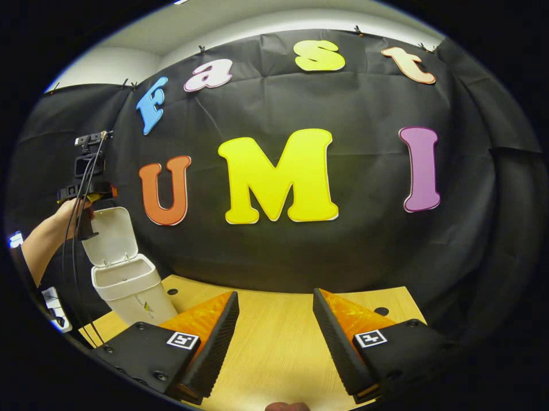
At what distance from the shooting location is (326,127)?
0.496 meters

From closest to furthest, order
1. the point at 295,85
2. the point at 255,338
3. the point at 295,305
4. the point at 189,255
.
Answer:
the point at 255,338, the point at 295,85, the point at 295,305, the point at 189,255

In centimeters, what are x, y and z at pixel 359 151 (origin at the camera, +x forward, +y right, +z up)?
(47.7, 24.7, 18.2)

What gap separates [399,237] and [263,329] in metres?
0.553

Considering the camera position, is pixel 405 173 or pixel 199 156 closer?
pixel 405 173

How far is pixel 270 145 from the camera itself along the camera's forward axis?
533 millimetres

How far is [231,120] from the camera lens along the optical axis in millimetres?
560

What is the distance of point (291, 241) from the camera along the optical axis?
0.560m

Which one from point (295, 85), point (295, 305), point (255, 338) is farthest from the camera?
point (295, 305)

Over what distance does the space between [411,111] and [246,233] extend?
2.524 feet

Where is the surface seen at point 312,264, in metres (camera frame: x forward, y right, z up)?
(0.573, 0.126, -0.220)

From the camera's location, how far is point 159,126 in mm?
612

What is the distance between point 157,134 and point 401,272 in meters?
1.171

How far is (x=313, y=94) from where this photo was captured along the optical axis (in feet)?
1.649

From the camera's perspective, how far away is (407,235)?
48.2 cm

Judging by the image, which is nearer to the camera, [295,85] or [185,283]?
[295,85]

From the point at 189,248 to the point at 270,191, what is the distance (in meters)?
0.417

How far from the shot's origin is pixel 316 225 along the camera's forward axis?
0.531 metres

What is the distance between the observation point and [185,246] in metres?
0.655

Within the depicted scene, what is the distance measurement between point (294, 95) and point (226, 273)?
0.779 m

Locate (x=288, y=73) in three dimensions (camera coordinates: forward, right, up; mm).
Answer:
(515, 49, 558)

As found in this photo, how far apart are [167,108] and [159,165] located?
0.305 m

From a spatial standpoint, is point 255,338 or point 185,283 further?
point 185,283
